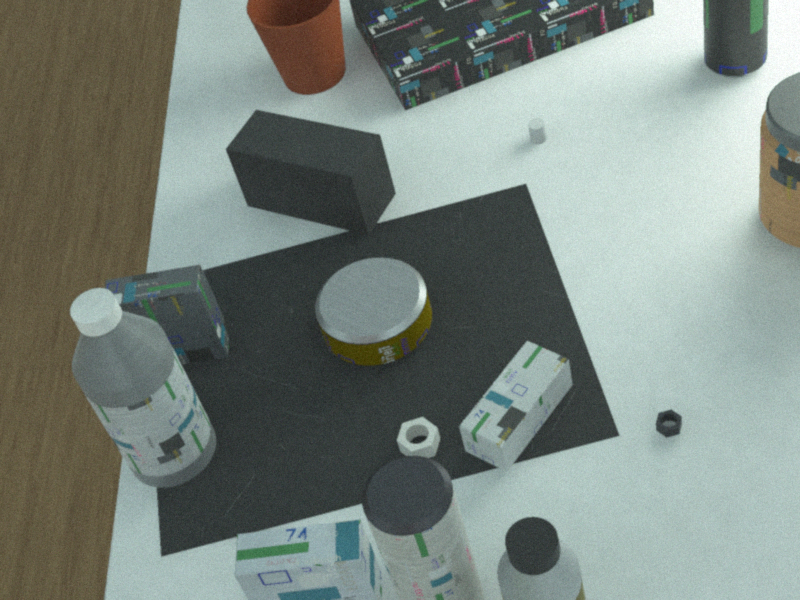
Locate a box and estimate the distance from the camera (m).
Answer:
[516,405], 0.895 m

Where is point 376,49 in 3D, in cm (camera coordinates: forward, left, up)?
(119.4, 2.1, 22.8)

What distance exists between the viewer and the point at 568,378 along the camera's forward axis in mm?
926

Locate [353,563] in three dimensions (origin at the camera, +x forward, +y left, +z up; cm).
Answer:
(80.1, 2.8, -16.1)

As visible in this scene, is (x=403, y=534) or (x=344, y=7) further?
(x=344, y=7)

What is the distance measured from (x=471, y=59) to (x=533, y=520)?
1.750ft

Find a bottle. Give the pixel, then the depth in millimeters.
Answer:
(538,564), 723 millimeters

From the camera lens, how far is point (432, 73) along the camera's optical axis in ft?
3.773

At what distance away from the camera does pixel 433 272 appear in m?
1.034

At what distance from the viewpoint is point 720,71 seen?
1.113m

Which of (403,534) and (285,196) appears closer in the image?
(403,534)

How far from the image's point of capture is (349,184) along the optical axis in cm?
103.3

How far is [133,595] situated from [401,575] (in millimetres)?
222

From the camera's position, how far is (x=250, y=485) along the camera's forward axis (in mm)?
932

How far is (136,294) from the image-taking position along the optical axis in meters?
0.968

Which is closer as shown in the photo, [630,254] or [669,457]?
[669,457]

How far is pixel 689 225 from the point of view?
3.334ft

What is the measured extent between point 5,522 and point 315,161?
1.262 m

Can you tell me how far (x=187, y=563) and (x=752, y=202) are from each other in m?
0.506
